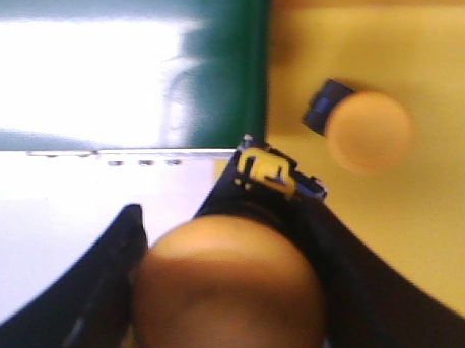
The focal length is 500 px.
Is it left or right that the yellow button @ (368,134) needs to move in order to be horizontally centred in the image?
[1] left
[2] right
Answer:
1
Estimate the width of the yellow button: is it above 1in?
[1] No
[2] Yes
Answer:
2
